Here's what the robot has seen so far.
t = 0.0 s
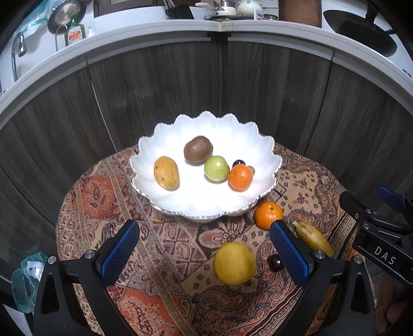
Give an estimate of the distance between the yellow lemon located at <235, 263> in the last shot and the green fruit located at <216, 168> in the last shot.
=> Roughly 6.6 inches.
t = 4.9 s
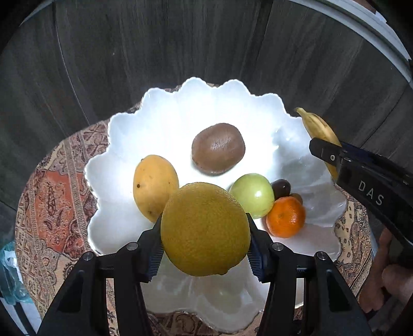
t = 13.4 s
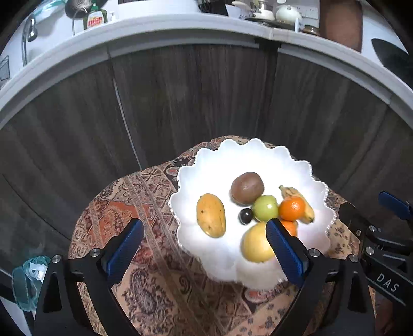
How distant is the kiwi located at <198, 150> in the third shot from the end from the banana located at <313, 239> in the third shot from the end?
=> Roughly 10.8 inches.
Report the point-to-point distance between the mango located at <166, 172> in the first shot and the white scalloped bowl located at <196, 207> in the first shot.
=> Roughly 3.3 inches.
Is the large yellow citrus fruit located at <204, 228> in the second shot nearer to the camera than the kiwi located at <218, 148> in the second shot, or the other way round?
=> The large yellow citrus fruit.
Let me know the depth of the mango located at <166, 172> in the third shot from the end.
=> Roughly 11.4 inches.
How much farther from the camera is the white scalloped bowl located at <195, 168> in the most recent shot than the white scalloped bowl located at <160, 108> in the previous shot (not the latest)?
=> 4.2 inches.
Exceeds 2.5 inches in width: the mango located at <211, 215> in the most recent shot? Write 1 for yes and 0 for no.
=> 0
